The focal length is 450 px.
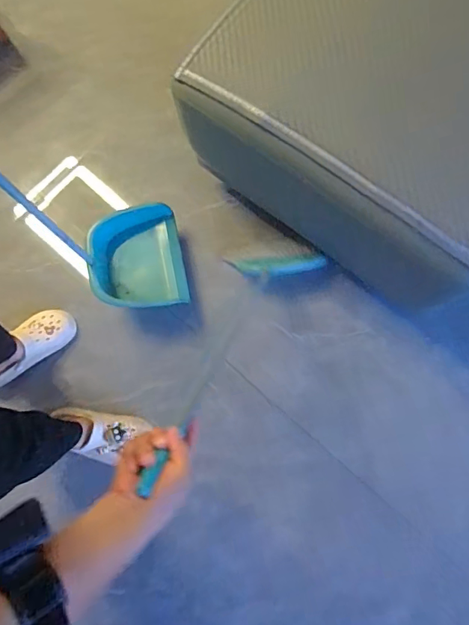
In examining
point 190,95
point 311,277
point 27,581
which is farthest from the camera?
point 311,277

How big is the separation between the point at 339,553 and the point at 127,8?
1.748 m

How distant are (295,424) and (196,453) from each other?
0.263 m

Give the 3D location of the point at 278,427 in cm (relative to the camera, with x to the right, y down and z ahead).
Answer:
(11.6, 28.7, 121.7)

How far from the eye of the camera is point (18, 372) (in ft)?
3.794

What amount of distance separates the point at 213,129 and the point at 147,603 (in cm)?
106.5

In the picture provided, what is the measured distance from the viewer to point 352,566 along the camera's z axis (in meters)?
1.164

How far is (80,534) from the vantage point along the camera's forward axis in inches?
17.56

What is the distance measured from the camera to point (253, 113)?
2.610ft

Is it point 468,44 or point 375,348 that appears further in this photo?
point 375,348

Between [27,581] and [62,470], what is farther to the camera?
[62,470]

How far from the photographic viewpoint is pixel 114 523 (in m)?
0.454

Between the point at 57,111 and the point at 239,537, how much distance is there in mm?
1314

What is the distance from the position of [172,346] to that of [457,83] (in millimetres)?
942

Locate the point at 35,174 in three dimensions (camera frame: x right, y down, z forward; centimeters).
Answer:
(-60.3, -43.1, 135.3)

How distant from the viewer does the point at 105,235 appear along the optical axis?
3.848ft

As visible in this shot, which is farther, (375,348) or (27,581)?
(375,348)

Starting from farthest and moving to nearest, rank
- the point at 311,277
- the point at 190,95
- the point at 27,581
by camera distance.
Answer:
1. the point at 311,277
2. the point at 190,95
3. the point at 27,581

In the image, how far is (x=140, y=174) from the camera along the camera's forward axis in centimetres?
134.4

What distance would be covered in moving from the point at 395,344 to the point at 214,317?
47.0 cm

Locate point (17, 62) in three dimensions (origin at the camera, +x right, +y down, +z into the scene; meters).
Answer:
(-0.715, -0.833, 1.430)

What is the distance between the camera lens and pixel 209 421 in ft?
3.990

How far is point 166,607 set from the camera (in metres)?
1.122
